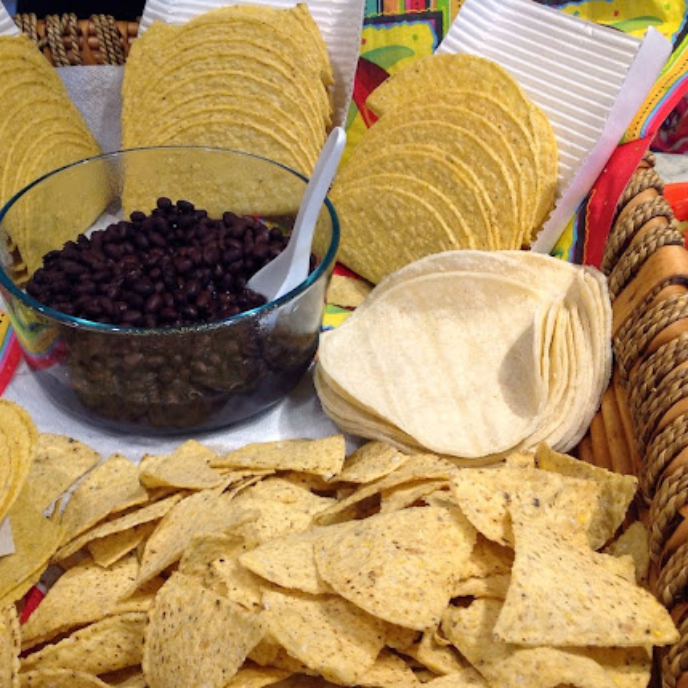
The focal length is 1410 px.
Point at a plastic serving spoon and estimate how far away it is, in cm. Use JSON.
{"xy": [302, 228], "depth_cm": 87.3}
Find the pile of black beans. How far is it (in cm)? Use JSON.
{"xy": [159, 268], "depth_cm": 86.8}
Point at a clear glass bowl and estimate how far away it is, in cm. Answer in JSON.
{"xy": [159, 356], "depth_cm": 84.3}
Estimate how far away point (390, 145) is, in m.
0.976
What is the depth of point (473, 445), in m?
0.842
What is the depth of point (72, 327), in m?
0.847
